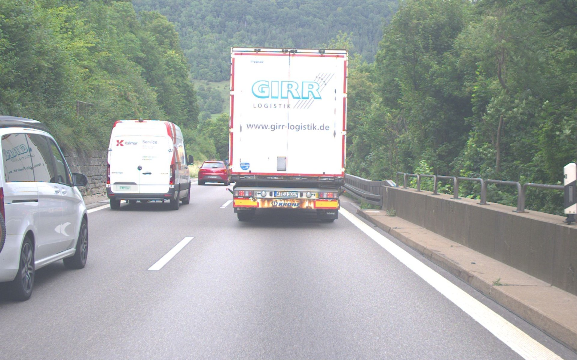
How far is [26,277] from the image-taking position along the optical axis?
415 inches

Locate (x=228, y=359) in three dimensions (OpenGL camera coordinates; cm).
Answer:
(-44, -138, -782)

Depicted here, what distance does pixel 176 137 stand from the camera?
92.1 ft

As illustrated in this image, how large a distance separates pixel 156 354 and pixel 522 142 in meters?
28.5

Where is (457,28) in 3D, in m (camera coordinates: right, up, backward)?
(8.30, 7.17, -50.07)

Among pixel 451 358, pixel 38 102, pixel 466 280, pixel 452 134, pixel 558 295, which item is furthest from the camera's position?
pixel 452 134

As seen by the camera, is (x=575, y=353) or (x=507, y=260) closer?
(x=575, y=353)

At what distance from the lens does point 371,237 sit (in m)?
20.4

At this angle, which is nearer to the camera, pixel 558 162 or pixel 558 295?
pixel 558 295

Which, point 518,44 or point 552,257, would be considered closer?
point 552,257

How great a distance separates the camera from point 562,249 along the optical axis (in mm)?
11490

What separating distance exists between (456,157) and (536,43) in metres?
12.4

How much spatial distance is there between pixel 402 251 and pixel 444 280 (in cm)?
410

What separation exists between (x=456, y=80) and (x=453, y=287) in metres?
34.6

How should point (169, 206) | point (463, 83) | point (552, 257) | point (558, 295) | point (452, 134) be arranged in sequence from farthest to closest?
1. point (452, 134)
2. point (463, 83)
3. point (169, 206)
4. point (552, 257)
5. point (558, 295)

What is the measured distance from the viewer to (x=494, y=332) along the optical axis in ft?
30.1

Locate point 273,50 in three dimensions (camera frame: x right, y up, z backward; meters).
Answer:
(-0.28, 2.63, -21.65)

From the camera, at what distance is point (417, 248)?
58.8 ft

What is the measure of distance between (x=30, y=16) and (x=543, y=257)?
744 inches

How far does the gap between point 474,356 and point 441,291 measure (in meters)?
4.00

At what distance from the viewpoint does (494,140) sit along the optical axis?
43220 mm

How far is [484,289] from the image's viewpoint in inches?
479

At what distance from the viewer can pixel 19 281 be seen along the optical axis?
33.7 ft
